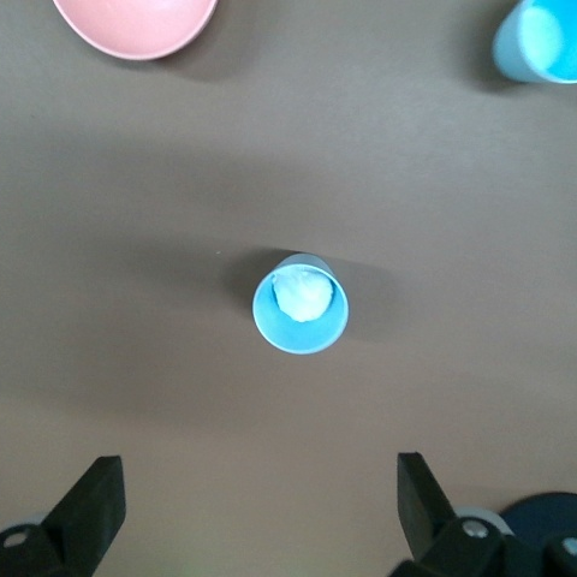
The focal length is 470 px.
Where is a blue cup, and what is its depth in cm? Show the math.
Location: (293, 337)
Edge pixels: (268, 341), (334, 275)
Apparent span = √((334 − 268)² + (341 − 275)²) = 93 px
Real span ≈ 8.4 cm
Distance from the camera = focal length × real span ÷ apparent span = 470 × 8.4 ÷ 93 = 42.5 cm
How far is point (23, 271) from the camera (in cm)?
46.7
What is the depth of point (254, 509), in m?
0.543
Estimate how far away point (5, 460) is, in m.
0.544
